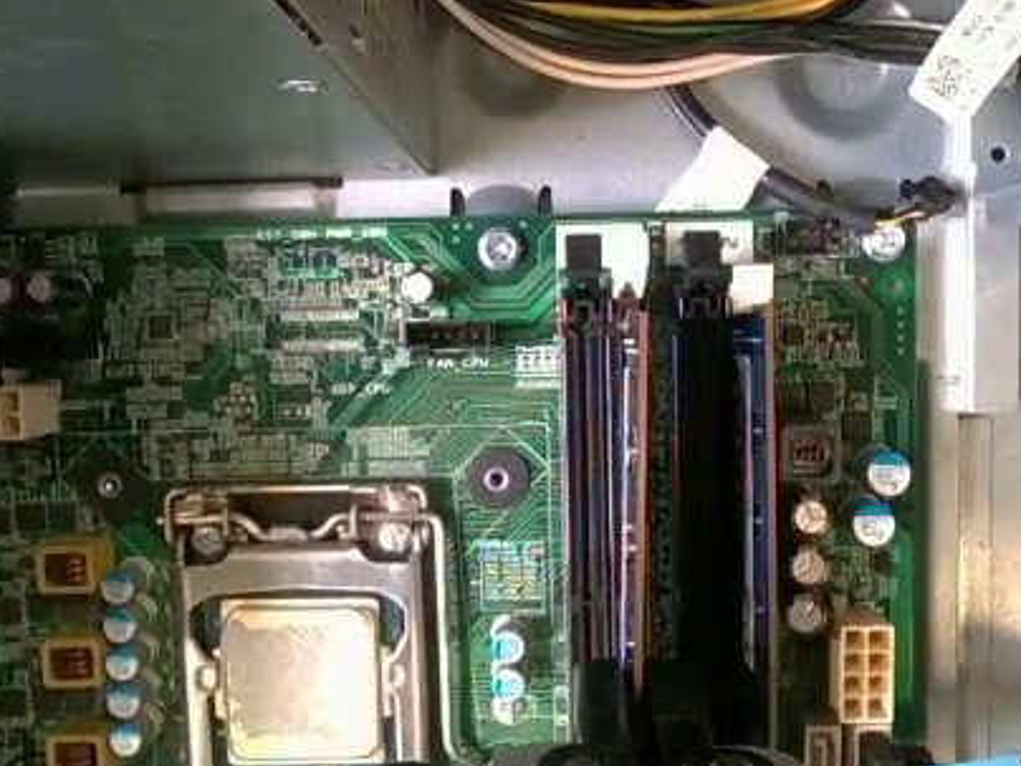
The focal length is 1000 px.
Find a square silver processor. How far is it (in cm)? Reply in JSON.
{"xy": [302, 696], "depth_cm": 19.0}
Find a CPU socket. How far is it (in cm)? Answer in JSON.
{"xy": [312, 587], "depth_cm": 18.9}
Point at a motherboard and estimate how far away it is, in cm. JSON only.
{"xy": [150, 532], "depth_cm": 19.2}
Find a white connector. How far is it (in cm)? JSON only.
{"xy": [13, 410], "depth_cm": 18.2}
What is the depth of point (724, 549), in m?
0.17
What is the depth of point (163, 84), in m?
0.12
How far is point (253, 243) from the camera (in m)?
0.19
